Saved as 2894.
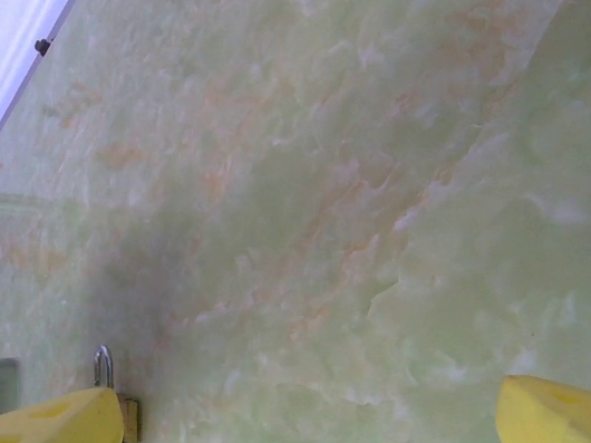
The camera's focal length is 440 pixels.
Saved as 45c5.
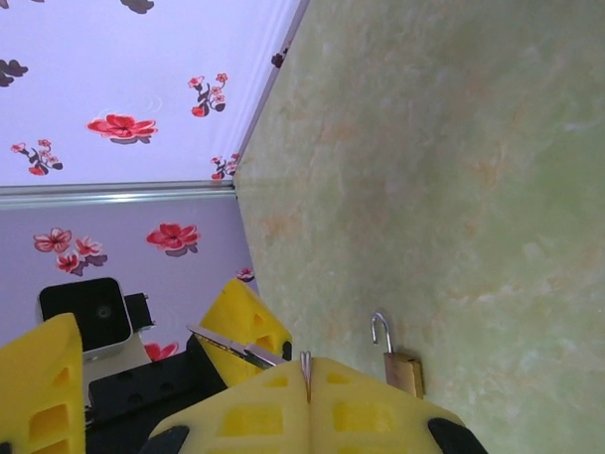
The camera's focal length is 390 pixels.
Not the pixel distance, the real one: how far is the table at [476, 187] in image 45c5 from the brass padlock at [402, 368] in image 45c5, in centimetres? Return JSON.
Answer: {"answer_cm": 19.6}
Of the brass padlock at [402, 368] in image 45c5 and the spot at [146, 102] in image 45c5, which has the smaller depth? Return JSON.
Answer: {"answer": "brass padlock at [402, 368] in image 45c5"}
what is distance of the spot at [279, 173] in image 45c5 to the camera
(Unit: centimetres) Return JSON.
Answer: {"answer_cm": 67.0}
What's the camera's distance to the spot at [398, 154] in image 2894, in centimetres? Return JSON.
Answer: {"answer_cm": 23.8}
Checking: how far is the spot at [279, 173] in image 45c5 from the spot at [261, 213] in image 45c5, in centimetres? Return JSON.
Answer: {"answer_cm": 12.3}
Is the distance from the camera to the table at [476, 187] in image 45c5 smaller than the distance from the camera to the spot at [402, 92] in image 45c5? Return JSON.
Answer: {"answer": true}
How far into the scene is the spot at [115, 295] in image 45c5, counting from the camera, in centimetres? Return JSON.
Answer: {"answer_cm": 21.9}
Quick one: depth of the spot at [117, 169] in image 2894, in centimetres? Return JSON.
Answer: {"answer_cm": 43.4}
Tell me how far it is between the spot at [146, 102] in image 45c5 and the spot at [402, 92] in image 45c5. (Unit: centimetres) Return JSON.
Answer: {"answer_cm": 48.1}
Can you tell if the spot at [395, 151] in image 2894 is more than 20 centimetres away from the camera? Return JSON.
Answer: {"answer": true}
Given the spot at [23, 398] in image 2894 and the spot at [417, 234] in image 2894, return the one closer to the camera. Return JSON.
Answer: {"answer": "spot at [417, 234] in image 2894"}
